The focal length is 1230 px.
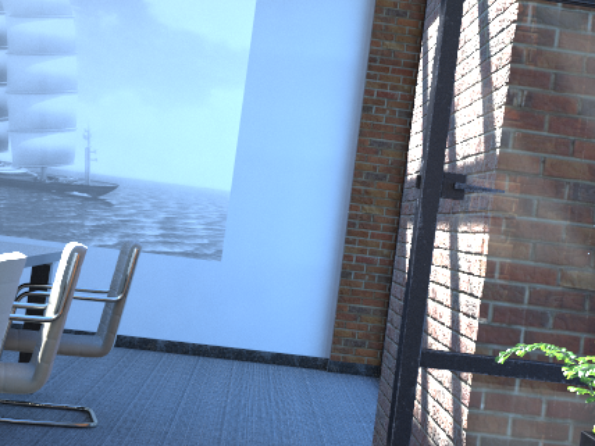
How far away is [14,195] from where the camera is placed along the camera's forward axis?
9751 millimetres

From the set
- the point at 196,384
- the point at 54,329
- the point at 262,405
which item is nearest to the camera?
the point at 54,329

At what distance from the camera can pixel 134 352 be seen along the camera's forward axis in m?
9.57

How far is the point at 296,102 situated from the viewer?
9.81 meters

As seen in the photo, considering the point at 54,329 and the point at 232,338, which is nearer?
the point at 54,329

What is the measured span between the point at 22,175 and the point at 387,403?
16.1 ft

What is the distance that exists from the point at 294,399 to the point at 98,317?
2376 mm

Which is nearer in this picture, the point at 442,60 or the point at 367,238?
the point at 442,60

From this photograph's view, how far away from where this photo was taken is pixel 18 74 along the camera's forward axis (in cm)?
975

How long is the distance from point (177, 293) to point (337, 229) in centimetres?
134

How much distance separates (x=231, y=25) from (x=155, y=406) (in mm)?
3759

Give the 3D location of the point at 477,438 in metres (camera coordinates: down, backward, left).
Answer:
(0.47, -2.66, -0.39)

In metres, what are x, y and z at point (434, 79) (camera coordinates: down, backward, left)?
(-0.31, -2.65, -0.30)

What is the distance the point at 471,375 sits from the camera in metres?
2.66

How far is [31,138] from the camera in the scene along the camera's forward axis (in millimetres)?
9757

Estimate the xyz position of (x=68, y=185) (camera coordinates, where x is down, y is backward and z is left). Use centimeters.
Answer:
(-30, -976, 176)

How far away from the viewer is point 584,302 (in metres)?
2.67

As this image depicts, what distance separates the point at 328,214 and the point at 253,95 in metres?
1.12

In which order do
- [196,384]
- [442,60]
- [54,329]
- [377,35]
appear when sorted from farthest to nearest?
[377,35] > [196,384] > [54,329] > [442,60]

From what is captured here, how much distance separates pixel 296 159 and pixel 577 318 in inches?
284

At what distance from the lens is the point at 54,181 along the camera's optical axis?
9.76 meters

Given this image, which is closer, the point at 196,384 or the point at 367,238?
the point at 196,384

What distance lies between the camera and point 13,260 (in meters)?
3.58
